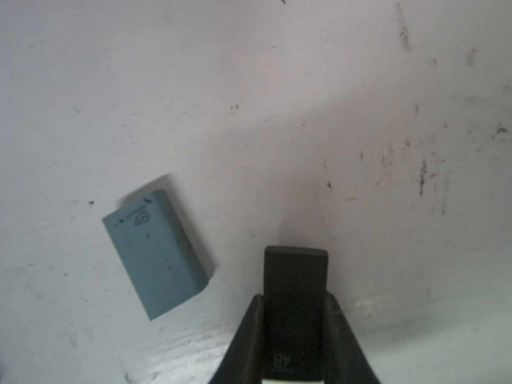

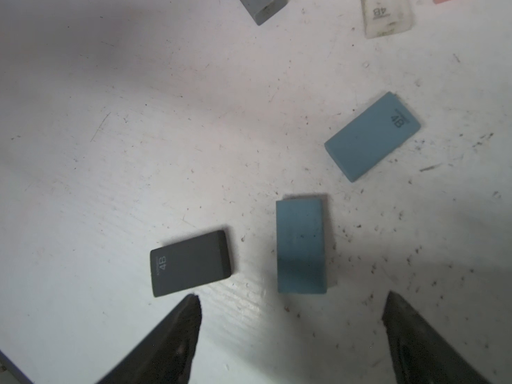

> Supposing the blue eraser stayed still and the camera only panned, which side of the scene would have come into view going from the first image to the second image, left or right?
left
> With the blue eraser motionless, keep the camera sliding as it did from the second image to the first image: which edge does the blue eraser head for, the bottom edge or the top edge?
the bottom edge
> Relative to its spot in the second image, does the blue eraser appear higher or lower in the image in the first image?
lower
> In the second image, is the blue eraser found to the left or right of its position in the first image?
right
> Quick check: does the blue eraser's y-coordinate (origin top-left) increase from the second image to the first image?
yes
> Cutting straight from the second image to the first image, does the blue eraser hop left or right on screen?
left
